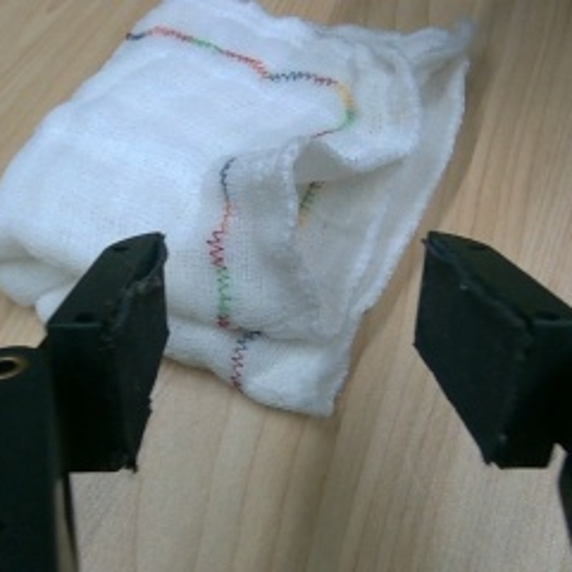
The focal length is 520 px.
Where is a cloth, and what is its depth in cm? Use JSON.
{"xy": [253, 134], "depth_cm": 16.9}
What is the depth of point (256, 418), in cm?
15.3
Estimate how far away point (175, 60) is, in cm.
18.1
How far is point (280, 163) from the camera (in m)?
0.135
